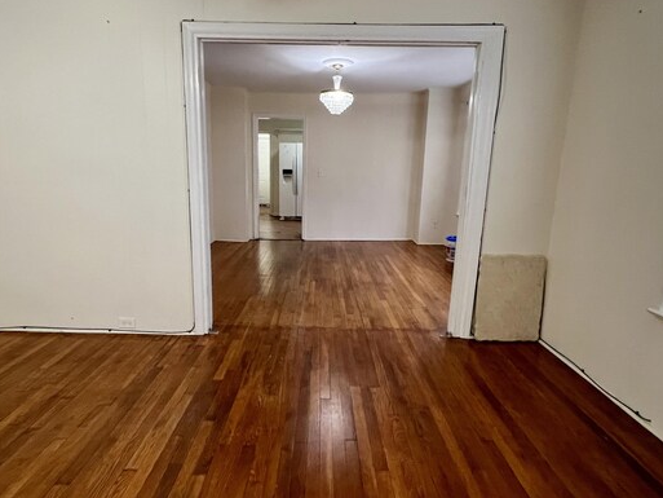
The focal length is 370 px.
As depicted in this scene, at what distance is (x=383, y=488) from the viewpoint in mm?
1461

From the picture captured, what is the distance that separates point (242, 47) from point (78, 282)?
8.72 feet

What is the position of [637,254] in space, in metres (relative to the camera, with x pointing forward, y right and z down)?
(1.96, 1.60, 0.03)

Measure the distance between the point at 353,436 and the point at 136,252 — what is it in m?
1.98

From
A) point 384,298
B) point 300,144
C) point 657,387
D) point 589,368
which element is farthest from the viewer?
point 300,144

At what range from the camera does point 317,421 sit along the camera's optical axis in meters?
1.86

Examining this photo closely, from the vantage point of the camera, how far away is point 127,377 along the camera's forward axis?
2.21m

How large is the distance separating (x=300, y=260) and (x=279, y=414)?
336 centimetres

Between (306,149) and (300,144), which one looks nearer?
(306,149)

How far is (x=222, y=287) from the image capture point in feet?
12.9

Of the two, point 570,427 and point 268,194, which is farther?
point 268,194

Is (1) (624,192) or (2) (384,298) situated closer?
(1) (624,192)

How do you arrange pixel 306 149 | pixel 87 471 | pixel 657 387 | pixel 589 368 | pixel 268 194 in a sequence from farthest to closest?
pixel 268 194
pixel 306 149
pixel 589 368
pixel 657 387
pixel 87 471

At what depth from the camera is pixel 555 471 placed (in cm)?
158

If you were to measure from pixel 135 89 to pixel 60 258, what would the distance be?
1.32m

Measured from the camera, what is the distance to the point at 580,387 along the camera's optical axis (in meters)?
2.22

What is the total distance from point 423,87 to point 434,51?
1933 millimetres

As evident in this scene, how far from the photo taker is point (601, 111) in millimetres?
2237

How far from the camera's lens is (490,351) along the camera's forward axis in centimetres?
266

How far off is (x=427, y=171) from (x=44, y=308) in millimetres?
5311

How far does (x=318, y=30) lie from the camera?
2435mm

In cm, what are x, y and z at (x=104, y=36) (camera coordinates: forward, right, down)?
(242, -150, -139)

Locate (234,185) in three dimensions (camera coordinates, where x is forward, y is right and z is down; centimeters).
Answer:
(621, -164, -106)
